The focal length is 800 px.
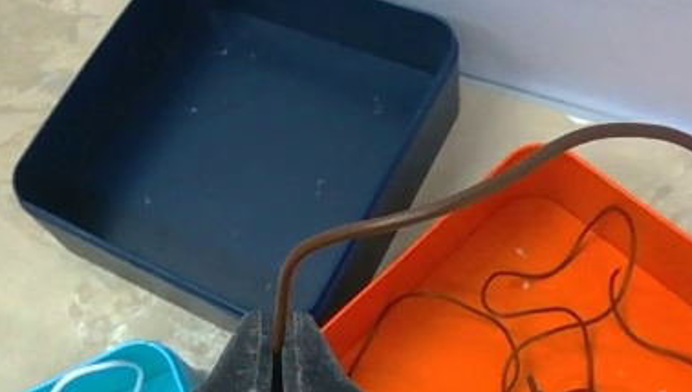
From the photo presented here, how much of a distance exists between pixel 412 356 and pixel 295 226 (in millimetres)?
97

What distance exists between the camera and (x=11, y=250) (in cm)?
45.4

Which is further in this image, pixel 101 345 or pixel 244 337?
pixel 101 345

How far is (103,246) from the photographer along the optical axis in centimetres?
38.2

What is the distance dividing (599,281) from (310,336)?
302 millimetres

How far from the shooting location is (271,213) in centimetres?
44.1

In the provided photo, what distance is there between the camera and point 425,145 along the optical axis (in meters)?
0.41

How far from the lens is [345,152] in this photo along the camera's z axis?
1.483 feet

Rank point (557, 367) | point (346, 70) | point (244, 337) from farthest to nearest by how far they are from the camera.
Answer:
point (346, 70), point (557, 367), point (244, 337)

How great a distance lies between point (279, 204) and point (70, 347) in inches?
5.47

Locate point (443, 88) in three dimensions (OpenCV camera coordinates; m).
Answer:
(0.048, -0.053, 0.406)

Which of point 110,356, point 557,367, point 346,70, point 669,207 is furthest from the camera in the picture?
point 346,70

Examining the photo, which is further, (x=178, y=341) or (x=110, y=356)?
(x=178, y=341)

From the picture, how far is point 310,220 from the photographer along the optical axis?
435mm

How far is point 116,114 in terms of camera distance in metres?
0.47

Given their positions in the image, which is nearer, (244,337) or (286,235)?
(244,337)

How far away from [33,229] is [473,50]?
0.899 feet

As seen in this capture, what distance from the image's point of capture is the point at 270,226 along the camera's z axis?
43.7cm

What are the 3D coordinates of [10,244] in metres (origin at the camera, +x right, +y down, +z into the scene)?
(-0.199, 0.029, 0.455)

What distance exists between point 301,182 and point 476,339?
13.1cm

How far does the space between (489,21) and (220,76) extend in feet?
0.54

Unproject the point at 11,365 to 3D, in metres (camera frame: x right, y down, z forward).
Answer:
(-0.185, 0.093, 0.421)

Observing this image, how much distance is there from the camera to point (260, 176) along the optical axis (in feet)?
1.49
